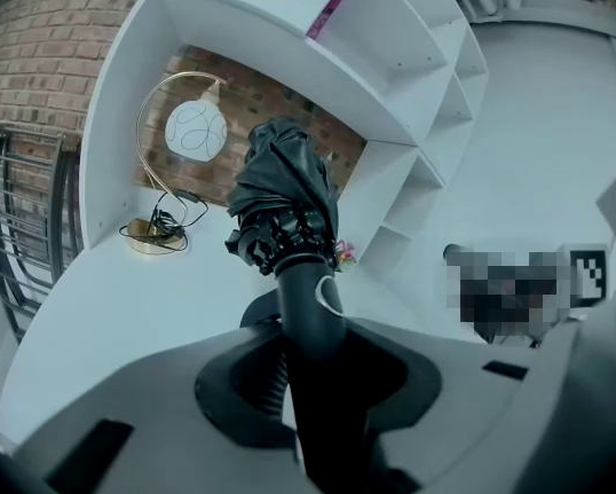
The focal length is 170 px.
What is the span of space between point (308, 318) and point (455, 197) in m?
0.929

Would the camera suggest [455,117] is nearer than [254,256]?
No

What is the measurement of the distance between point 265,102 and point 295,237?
1.933ft

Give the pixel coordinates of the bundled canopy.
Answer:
(283, 206)

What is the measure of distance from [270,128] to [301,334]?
144 mm

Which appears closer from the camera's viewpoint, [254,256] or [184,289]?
[254,256]

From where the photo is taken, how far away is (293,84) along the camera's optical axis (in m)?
0.362

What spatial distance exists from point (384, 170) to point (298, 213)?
1.698 ft

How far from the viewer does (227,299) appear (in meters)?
0.336

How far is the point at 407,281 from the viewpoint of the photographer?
811 mm

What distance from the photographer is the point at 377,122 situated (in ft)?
1.280

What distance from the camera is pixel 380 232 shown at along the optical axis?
79.0cm

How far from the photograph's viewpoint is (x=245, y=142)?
500 millimetres

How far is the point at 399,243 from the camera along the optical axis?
703 mm

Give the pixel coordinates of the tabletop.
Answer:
(119,290)

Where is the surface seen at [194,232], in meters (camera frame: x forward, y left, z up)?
(0.435, 0.319, 0.037)

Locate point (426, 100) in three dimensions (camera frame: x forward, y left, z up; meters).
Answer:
(0.354, -0.362, 0.441)

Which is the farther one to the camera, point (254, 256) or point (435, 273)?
point (435, 273)

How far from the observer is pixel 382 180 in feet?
1.641
